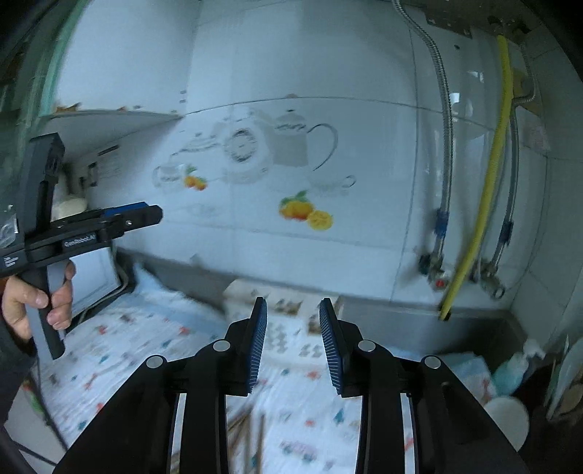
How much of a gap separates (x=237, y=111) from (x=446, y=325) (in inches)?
23.18

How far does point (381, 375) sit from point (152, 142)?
0.60 m

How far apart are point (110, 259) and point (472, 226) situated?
2.970 feet

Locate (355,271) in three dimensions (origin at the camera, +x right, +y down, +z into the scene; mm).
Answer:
(119, 44, 404)

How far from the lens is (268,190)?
0.40m

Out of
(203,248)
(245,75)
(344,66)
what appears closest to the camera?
(344,66)

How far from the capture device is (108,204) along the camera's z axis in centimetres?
56.3

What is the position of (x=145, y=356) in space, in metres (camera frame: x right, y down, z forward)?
(-0.306, 0.227, 0.360)

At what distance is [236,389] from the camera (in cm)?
6.2

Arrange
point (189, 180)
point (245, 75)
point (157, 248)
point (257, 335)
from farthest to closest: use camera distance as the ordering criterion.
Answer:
point (157, 248) → point (189, 180) → point (245, 75) → point (257, 335)

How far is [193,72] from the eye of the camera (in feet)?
1.12

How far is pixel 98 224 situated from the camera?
11.9cm

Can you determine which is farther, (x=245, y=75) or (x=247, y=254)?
(x=247, y=254)

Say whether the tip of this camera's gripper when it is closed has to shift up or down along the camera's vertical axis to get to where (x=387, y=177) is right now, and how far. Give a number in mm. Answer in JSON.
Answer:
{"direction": "up", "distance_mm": 152}

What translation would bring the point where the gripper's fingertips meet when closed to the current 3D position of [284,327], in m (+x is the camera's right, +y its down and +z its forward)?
(-0.012, 0.088, 0.205)

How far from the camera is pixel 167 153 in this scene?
429 millimetres

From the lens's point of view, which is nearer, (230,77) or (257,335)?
(257,335)

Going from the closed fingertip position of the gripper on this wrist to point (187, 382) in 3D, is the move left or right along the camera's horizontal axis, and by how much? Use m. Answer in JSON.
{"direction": "left", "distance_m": 0.035}

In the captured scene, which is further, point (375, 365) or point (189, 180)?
point (189, 180)

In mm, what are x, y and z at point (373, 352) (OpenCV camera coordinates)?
(30, 38, 72)

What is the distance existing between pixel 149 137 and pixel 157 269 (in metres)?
0.36

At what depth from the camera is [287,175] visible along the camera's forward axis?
37.7cm

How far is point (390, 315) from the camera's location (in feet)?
1.27

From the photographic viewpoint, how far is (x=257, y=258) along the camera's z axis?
1.494ft

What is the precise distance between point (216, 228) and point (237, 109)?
0.25 metres

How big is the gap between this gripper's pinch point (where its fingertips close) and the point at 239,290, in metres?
0.28

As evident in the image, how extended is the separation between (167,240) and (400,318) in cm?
57.1
